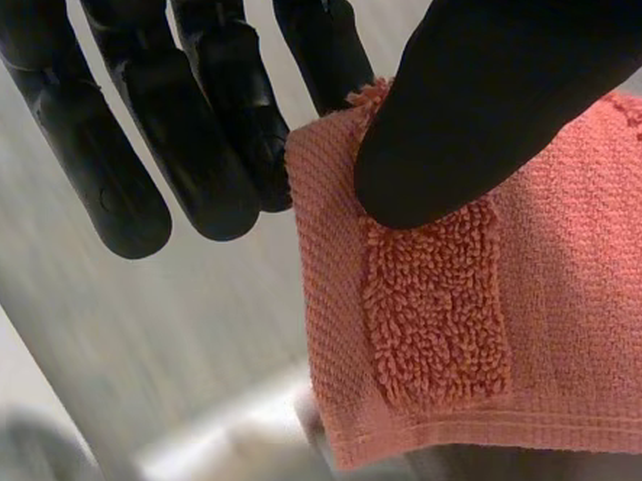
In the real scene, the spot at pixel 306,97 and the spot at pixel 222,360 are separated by 279 mm, point to point.
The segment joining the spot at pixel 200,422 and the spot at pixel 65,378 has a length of 147 mm.
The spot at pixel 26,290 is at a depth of 562 mm.
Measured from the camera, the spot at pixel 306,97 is 560 mm away.
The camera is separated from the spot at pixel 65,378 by 574 mm.
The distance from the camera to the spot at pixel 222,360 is 582 mm.
